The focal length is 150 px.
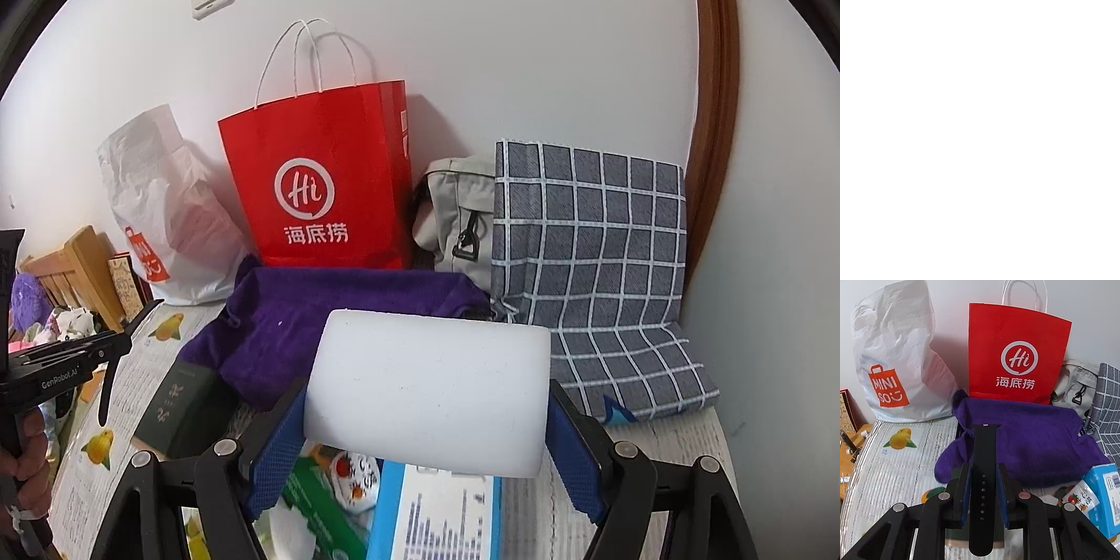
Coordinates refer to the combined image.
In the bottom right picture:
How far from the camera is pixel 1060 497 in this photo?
0.782 ft

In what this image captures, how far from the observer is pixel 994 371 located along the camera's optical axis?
1.099 ft

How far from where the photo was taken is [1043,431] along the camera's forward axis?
0.361 m

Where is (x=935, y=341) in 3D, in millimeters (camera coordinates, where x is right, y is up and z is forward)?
(-133, 234, 384)

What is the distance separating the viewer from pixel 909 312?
0.174 metres

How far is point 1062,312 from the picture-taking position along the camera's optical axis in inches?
12.23

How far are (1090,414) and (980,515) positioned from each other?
430mm

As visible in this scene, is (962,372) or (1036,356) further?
(962,372)

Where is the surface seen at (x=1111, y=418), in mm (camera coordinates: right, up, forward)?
(410, 12, 332)

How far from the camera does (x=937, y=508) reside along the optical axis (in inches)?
2.42

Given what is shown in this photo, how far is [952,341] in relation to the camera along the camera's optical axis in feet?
1.273

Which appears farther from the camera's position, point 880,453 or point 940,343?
point 940,343

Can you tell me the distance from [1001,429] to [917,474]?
0.218 metres

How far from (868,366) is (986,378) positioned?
0.883ft

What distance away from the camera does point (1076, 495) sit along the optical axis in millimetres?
221

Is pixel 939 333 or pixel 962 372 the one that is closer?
pixel 939 333

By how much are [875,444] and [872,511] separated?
0.170 meters

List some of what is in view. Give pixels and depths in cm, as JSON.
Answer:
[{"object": "white bag", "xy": [895, 357], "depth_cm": 21.5}, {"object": "purple towel", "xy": [1034, 440], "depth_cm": 33.8}, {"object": "small snack sachet", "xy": [1080, 499], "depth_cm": 21.2}, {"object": "counter", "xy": [893, 479], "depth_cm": 25.1}, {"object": "red bag", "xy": [1017, 353], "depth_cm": 29.9}]
